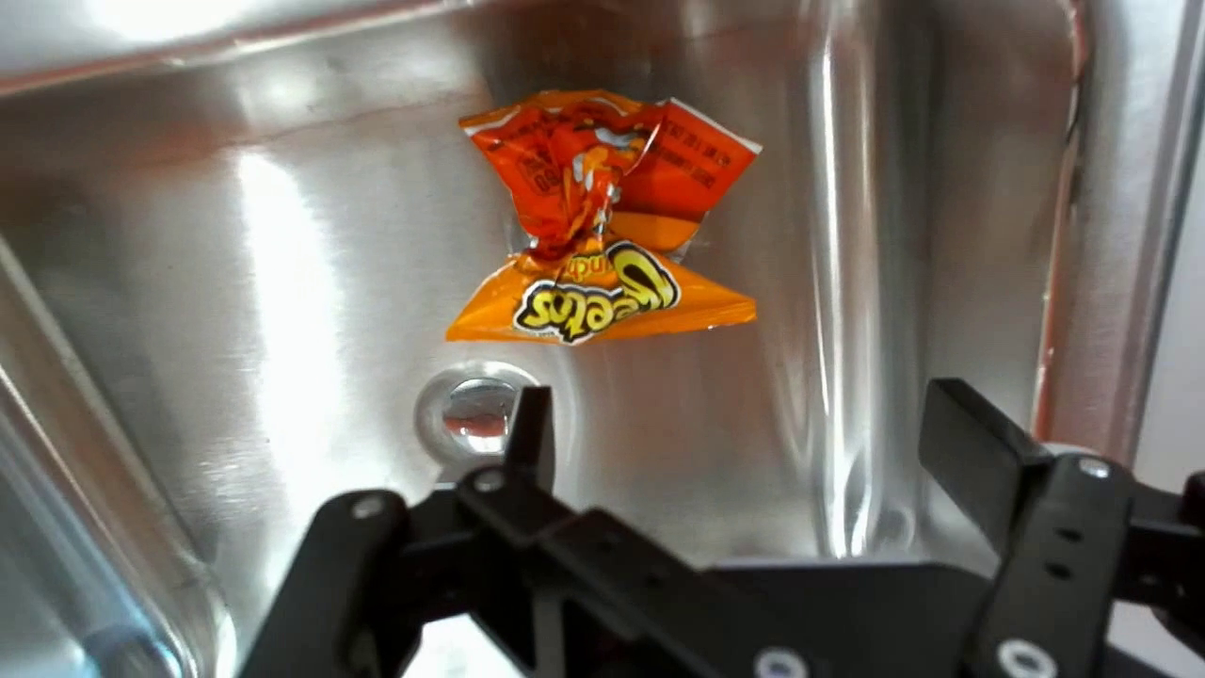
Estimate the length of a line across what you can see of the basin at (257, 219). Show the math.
Real span ≈ 39.4 cm
Edge pixels: (34, 337), (1059, 337)
Span in the image = 1059 − 34 = 1025 px
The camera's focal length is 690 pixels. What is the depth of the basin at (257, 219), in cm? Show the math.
Distance = focal length × real span ÷ span in the image = 690 × 39.4 ÷ 1025 = 26.5 cm
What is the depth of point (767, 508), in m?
0.361
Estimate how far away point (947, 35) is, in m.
0.226
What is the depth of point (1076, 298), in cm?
21.0
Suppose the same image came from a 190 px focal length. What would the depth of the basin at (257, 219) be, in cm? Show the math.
Distance = focal length × real span ÷ span in the image = 190 × 39.4 ÷ 1025 = 7.3 cm
